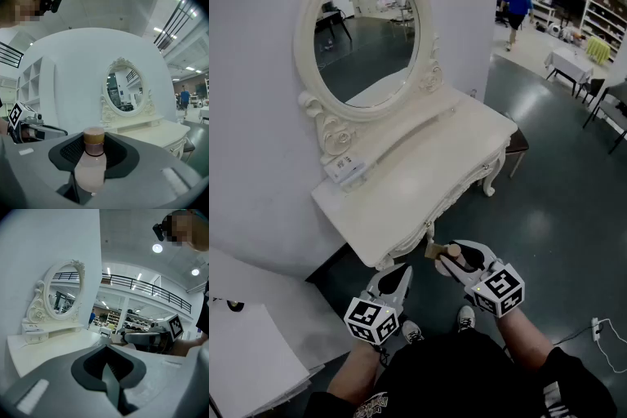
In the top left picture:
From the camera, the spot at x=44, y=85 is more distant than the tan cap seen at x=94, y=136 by 18.1 in.
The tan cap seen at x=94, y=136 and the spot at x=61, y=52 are 52.3 in apart.
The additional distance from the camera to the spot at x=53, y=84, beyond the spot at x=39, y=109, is 8.8 in.
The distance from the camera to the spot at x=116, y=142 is 2.9 in.
